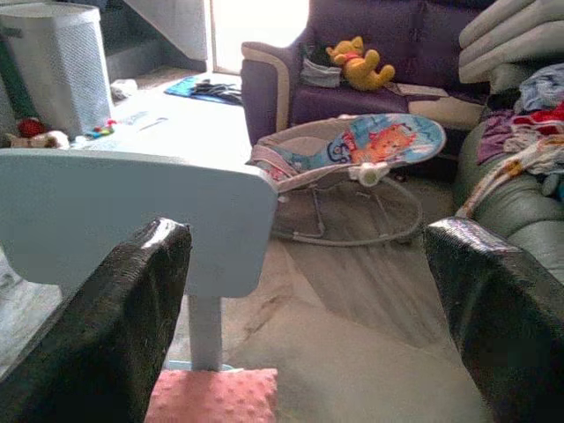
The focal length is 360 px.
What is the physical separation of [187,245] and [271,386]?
0.457 metres

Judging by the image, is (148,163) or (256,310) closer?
(148,163)

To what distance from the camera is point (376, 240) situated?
1212mm

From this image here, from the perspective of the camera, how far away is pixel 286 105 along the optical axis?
1497 mm

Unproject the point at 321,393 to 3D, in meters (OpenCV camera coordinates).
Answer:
(0.089, 0.426, 0.823)

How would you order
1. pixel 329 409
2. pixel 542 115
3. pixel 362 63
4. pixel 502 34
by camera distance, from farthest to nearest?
pixel 362 63
pixel 502 34
pixel 542 115
pixel 329 409

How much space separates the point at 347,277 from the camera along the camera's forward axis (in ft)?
3.590

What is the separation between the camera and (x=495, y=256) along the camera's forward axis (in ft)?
0.240

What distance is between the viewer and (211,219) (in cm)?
41.6

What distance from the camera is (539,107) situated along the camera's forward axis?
3.209 ft

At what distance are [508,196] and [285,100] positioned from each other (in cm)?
93.2

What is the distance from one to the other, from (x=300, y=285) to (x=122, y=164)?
75.3 centimetres

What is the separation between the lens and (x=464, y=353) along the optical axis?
0.276ft

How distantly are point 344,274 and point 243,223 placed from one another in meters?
0.745

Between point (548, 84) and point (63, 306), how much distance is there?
125.3 centimetres

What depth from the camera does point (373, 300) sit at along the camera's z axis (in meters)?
1.028

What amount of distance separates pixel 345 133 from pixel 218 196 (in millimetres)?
1016

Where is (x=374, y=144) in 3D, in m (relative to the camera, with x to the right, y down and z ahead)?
(0.331, -0.227, 1.283)

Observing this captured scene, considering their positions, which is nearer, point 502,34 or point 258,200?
point 258,200

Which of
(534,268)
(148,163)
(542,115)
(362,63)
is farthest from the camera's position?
(362,63)

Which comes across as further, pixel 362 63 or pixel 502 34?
pixel 362 63

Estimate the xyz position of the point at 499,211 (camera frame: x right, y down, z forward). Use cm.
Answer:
(50.2, 0.8, 82.7)

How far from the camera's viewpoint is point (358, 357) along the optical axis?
89.0 centimetres
